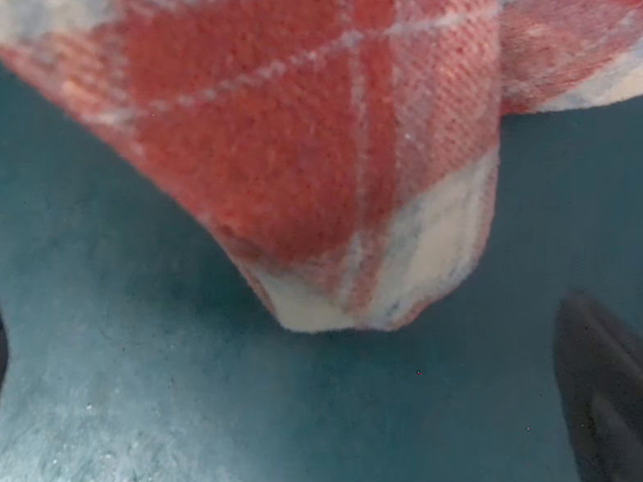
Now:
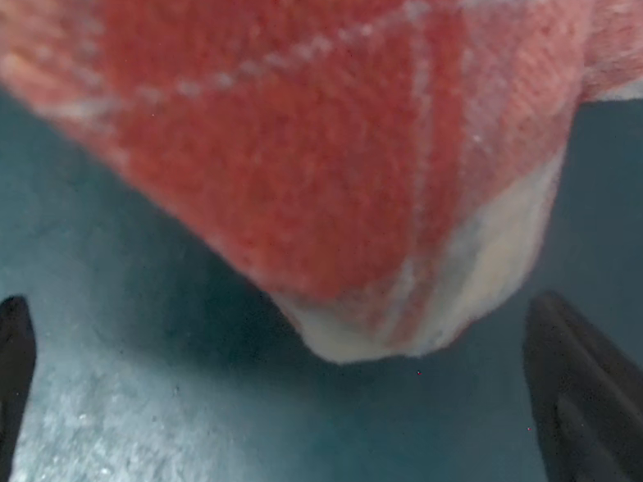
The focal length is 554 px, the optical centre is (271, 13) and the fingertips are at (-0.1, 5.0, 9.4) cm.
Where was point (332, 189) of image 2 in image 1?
[290, 174]
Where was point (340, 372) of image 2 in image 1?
[317, 359]
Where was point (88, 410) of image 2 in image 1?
[94, 401]
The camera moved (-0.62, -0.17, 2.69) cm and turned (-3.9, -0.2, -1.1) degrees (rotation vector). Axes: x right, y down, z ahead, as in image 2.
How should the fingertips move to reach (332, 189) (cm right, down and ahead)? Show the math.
Match in image 1: (290, 174)
Lens distortion: small
Without the rotation = (290, 174) rotated by (3.9, 0.2, 1.1) degrees = (289, 134)
Disparity in y = 134 - 189 = -55 px
Pixels from centre = 134 - 13 = 121 px
Depth = (focal length · move down - pixels from centre · move ahead) / disparity = (554 · (-0.17) - 121 · 2.69) / (-55) = (-94.18 - 325.49) / (-55) = -419.67 / (-55) = 7.6 cm
Right of the camera = (x - centre x) · depth / focal length = (332 - 271) · 7.6 / 554 = 0.8 cm
Down from the camera = (y - centre y) · depth / focal length = (189 - 13) · 7.6 / 554 = 2.4 cm
Offset = (right, down, depth) - fingertips = (0.8, 2.4, 7.6) - (-0.1, 5.0, 9.4) = (0.9, -2.6, -1.8) cm
Between the fingers? no
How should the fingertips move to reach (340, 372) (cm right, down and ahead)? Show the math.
Match in image 1: (317, 359)
Lens distortion: small
Without the rotation = (317, 359) rotated by (3.9, 0.2, 1.1) degrees = (311, 310)
Disparity in y = 310 - 372 = -62 px
Pixels from centre = 310 - 13 = 297 px
Depth = (focal length · move down - pixels from centre · move ahead) / disparity = (554 · (-0.17) - 297 · 2.69) / (-62) = (-94.18 - 798.93) / (-62) = -893.11 / (-62) = 14.4 cm
Right of the camera ≈ 1.8 cm
Down from the camera ≈ 8.8 cm
Offset = (right, down, depth) - fingertips = (1.8, 8.8, 14.4) - (-0.1, 5.0, 9.4) = (1.9, 3.8, 5.0) cm
Between the fingers? no
